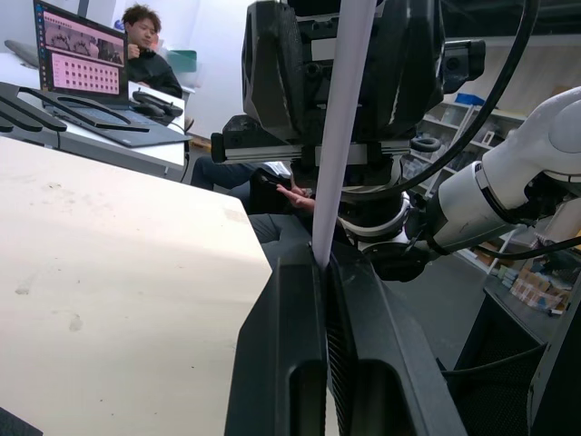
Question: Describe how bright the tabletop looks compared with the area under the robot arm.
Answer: The tabletop is much brighter.

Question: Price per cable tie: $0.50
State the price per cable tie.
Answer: Each cable tie costs $0.50.

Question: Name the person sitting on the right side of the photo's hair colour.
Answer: The person is on the left; their hair is dark.

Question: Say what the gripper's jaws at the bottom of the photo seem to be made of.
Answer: They seem to be made of black plastic.

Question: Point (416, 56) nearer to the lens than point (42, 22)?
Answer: yes

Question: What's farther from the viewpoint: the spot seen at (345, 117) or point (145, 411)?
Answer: point (145, 411)

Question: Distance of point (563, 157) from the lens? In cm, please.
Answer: roughly 22.4cm

